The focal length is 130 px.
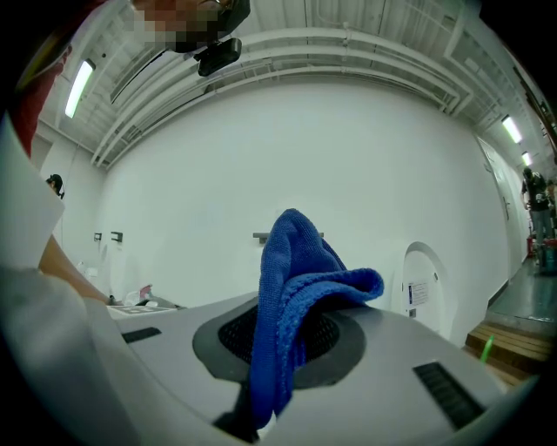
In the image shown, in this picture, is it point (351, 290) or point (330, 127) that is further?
point (330, 127)

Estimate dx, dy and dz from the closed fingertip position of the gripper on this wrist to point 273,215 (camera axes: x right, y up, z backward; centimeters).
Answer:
(-3.5, 10.1, -57.7)

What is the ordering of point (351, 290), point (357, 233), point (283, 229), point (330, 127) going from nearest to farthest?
point (351, 290) < point (283, 229) < point (357, 233) < point (330, 127)

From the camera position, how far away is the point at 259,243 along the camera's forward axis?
0.66 meters

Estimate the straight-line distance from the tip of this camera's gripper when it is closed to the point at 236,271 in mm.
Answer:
613

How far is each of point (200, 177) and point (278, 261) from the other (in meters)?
1.01

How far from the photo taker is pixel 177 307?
61.0 cm

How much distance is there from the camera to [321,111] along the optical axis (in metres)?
0.83

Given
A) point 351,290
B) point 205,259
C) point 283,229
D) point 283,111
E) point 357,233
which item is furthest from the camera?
point 283,111

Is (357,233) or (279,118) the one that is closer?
(357,233)

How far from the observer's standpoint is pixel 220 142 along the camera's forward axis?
0.89m

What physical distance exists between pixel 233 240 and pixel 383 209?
0.83 metres

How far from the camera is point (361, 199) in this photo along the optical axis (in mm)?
635

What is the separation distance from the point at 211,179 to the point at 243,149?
0.30 meters

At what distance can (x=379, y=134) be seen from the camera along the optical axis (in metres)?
0.72

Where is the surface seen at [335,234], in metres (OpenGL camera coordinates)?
(0.263, -0.049, -0.616)

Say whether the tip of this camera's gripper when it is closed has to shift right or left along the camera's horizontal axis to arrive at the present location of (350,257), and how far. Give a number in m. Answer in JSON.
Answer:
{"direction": "right", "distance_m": 0.336}

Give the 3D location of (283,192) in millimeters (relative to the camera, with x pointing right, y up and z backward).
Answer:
(8, 174, -706)

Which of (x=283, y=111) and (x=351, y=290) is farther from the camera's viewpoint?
(x=283, y=111)

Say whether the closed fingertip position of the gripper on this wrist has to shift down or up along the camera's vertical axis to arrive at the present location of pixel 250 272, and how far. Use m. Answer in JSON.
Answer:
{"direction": "down", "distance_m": 0.187}

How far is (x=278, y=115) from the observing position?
878 millimetres

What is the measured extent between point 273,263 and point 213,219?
2.497 ft

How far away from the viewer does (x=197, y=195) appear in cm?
79.2

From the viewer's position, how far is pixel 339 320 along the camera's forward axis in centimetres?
5.8

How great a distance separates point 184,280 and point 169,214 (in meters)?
0.49

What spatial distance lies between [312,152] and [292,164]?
151 millimetres

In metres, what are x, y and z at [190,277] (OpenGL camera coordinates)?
(-0.552, -0.318, -0.668)
